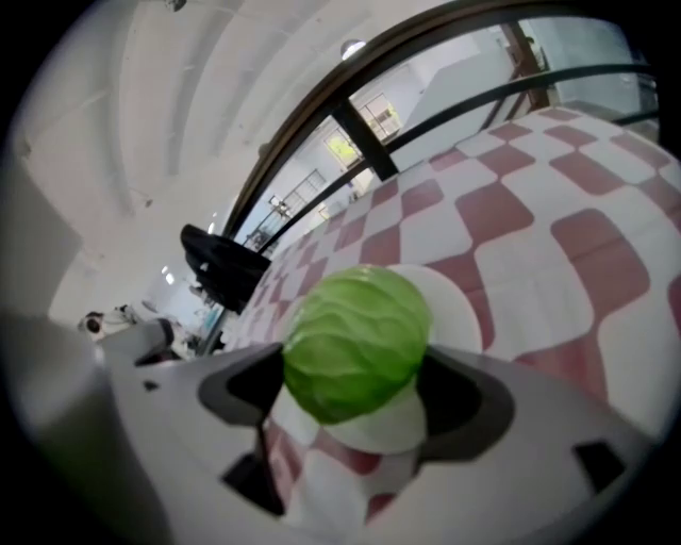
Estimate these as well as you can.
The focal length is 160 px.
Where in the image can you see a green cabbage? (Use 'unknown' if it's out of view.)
(356, 342)
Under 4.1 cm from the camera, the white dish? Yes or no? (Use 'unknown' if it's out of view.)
No.
